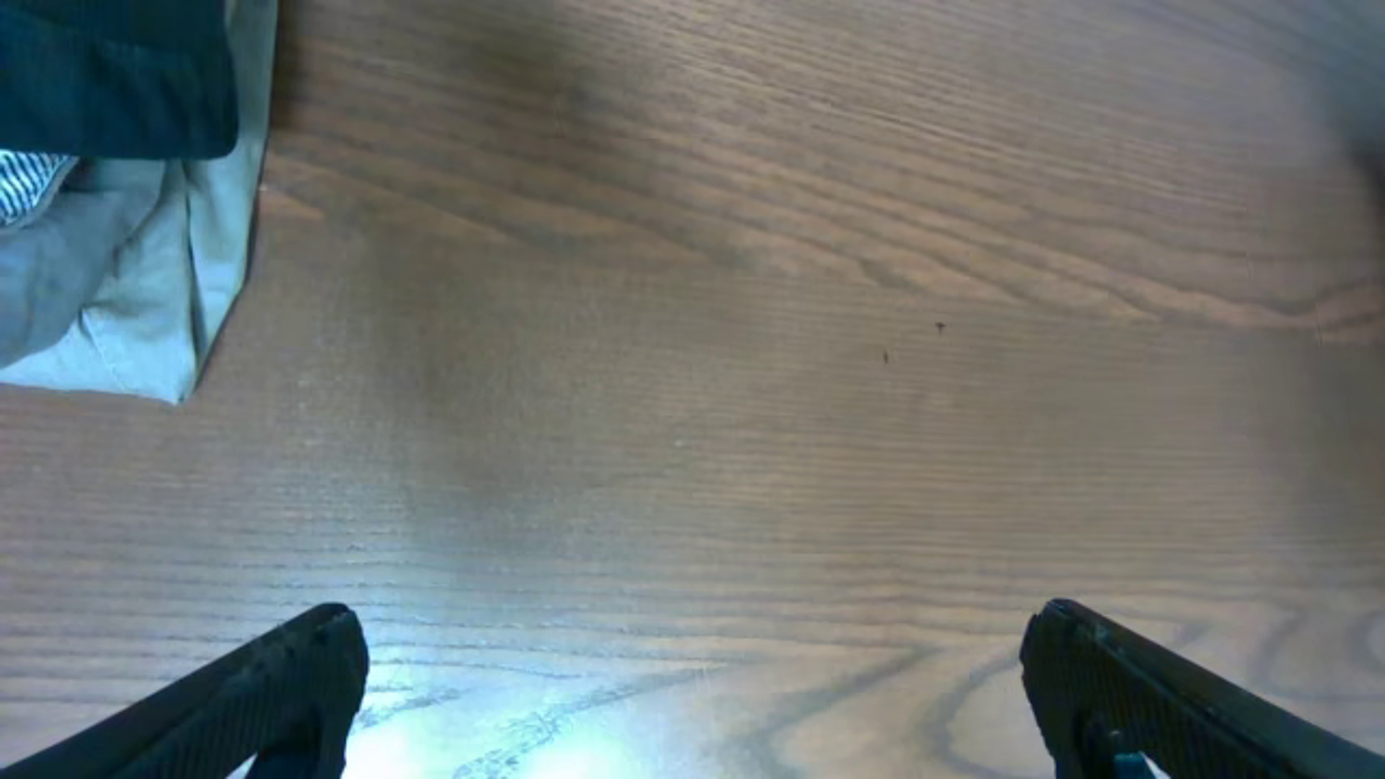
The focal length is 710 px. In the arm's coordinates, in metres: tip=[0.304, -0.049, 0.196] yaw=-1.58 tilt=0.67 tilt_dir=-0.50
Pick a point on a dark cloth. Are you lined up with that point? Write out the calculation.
Dark cloth: at (117, 78)
Spot straight below the gripper: (518, 528)
Error right in the image ~ -0.118 m
Error up in the image ~ 0.124 m
Image right, in the arm's axes = (cos(yaw), sin(yaw)) = (cos(-1.58), sin(-1.58)) = (-0.009, -1.000)
Image up, in the arm's axes = (-sin(yaw), cos(yaw)) = (1.000, -0.009)
Move = error right * image right + error up * image up = -0.118 * (-0.009, -1.000) + 0.124 * (1.000, -0.009) = (0.125, 0.117) m
Target = tip + move = (0.304, -0.049) + (0.125, 0.117) = (0.429, 0.068) m
Length of the move = sqrt(0.125**2 + 0.117**2) = 0.171 m
Lined up (within 0.02 m)? 0.171 >= 0.02, so no
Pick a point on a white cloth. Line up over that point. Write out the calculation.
White cloth: at (133, 349)
Spot straight below the gripper: (518, 528)
Error right in the image ~ -0.128 m
Error up in the image ~ 0.060 m
Image right, in the arm's axes = (cos(yaw), sin(yaw)) = (cos(-1.58), sin(-1.58)) = (-0.009, -1.000)
Image up, in the arm's axes = (-sin(yaw), cos(yaw)) = (1.000, -0.009)
Move = error right * image right + error up * image up = -0.128 * (-0.009, -1.000) + 0.060 * (1.000, -0.009) = (0.061, 0.127) m
Target = tip + move = (0.304, -0.049) + (0.061, 0.127) = (0.365, 0.078) m
Length of the move = sqrt(0.061**2 + 0.127**2) = 0.141 m
Already lined up (within 0.02 m)? 0.141 >= 0.02, so no
